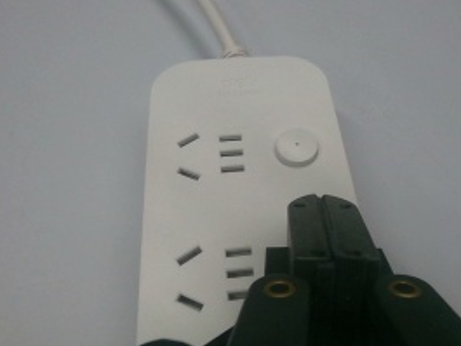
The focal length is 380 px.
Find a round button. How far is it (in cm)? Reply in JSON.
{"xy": [298, 145], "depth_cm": 12.5}
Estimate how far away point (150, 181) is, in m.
0.119
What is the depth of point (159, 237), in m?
0.110
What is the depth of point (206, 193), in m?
0.117
